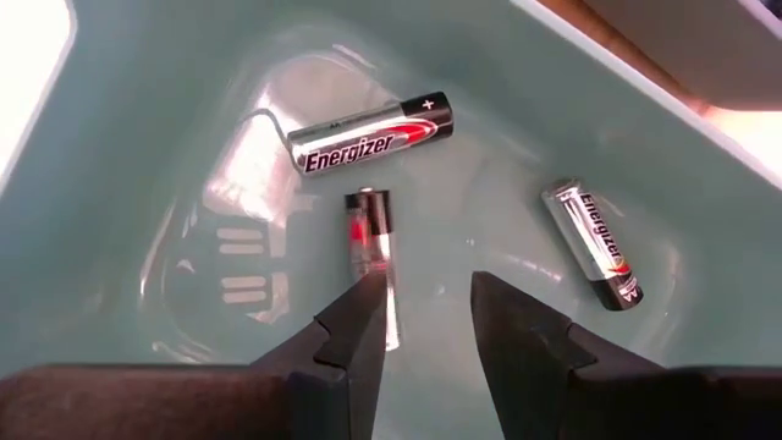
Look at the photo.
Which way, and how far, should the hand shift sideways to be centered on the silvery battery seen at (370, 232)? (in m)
0.02 m to the left.
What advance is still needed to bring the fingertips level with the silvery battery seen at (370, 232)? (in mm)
23 mm.
